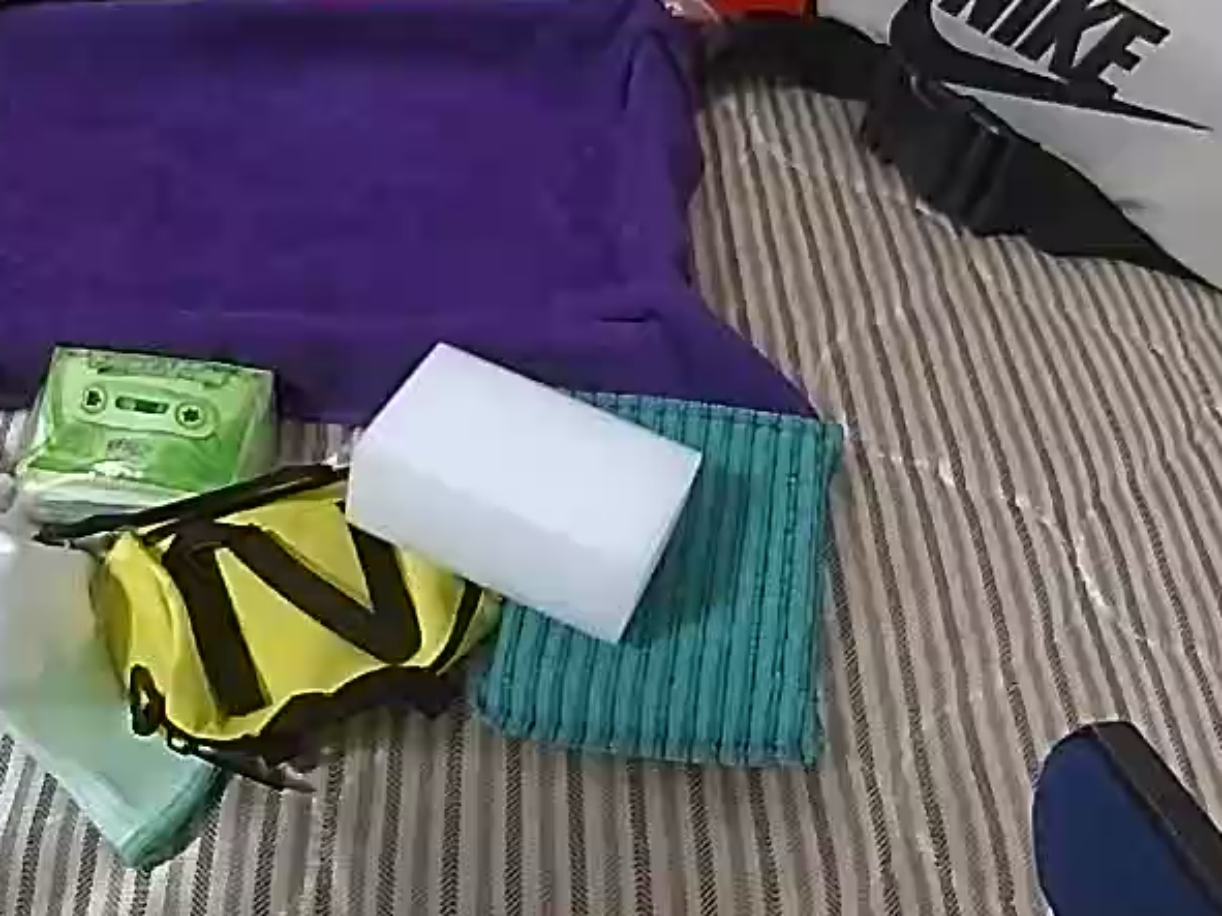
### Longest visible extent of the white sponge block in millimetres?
80 millimeters.

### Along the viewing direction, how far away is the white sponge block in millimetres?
320 millimeters.

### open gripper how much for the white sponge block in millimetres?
55 millimeters.

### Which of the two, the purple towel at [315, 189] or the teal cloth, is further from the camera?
The purple towel.

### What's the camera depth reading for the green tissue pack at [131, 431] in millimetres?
374 millimeters.

